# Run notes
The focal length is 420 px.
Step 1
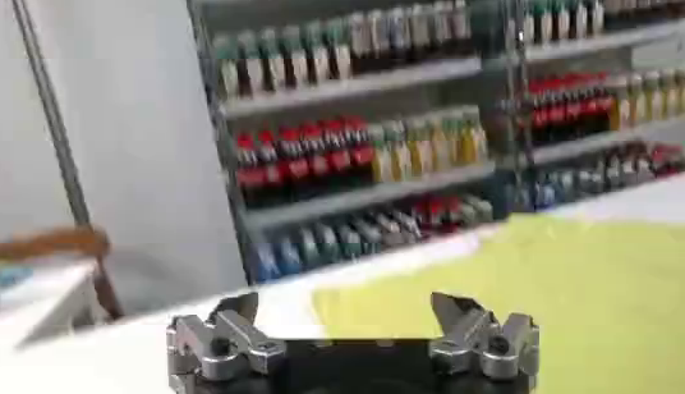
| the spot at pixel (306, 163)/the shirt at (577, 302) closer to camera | shirt at (577, 302) |
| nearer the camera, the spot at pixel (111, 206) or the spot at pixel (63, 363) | spot at pixel (63, 363) |
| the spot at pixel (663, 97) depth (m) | 1.69 |
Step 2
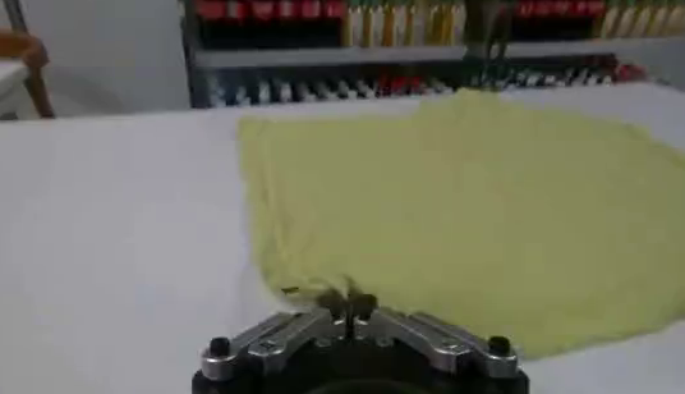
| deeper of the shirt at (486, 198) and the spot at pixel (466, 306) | shirt at (486, 198) |
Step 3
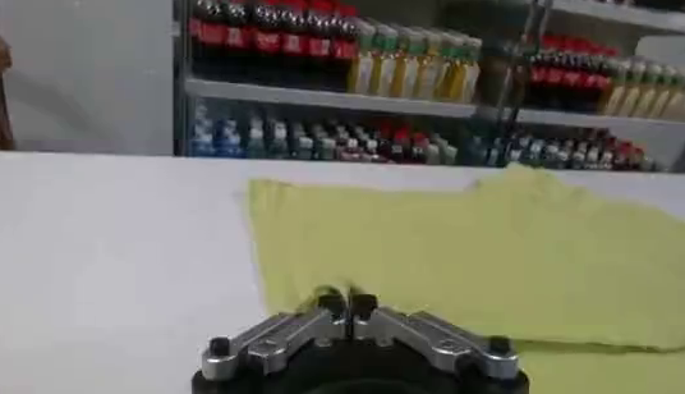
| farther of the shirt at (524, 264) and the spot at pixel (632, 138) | spot at pixel (632, 138) |
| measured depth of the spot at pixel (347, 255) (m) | 0.33 |
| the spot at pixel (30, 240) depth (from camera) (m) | 0.28 |
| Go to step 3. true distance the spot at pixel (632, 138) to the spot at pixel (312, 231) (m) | 2.44 |
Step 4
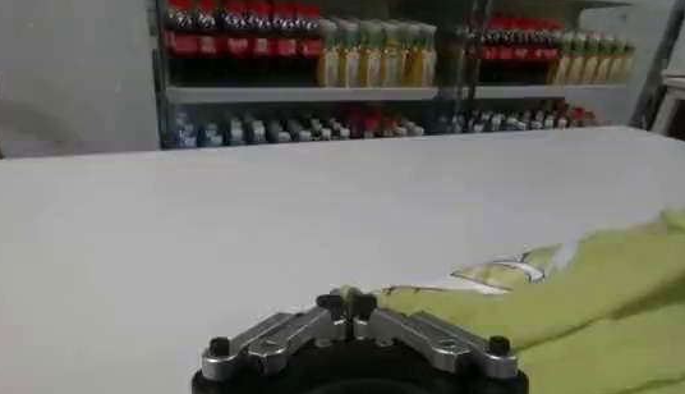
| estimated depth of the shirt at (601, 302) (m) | 0.30 |
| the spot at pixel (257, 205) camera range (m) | 0.41 |
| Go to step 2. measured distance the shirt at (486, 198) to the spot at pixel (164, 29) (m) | 1.65 |
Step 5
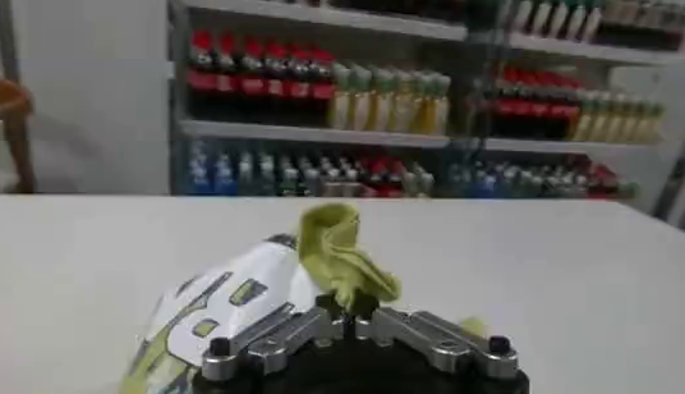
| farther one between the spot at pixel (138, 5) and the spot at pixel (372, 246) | spot at pixel (138, 5) |
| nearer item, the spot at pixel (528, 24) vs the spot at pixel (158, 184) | spot at pixel (528, 24) |
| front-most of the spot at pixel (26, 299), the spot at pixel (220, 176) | spot at pixel (26, 299) |
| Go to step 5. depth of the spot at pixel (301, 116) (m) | 1.37 |
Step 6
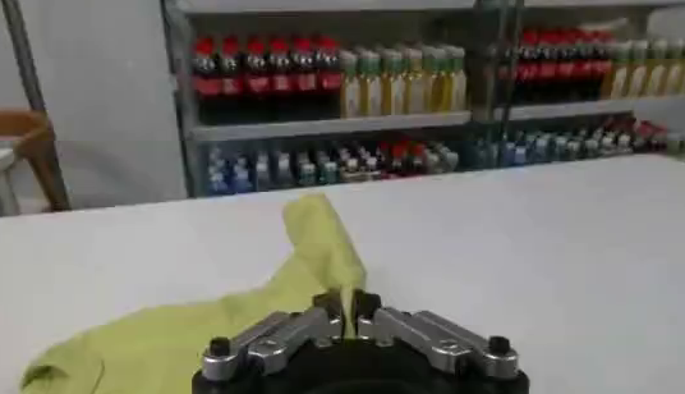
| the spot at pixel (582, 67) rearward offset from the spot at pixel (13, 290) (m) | 1.10 |
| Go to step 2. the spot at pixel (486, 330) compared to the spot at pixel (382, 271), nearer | spot at pixel (486, 330) |
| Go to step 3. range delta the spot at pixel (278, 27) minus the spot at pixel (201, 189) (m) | 0.72 |
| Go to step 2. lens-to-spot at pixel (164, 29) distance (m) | 1.65 |
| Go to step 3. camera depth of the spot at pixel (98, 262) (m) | 0.27 |
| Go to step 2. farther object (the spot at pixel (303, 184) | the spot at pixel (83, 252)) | spot at pixel (303, 184) |
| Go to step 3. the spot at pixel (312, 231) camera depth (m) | 0.35 |
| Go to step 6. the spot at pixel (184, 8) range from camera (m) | 1.12 |
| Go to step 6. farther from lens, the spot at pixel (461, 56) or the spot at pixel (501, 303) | spot at pixel (461, 56) |
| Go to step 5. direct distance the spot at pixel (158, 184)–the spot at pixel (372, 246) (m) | 1.57 |
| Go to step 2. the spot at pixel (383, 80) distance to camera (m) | 1.49 |
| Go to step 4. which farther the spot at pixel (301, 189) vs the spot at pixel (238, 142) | spot at pixel (238, 142) |
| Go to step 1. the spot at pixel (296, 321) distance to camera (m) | 0.51 |
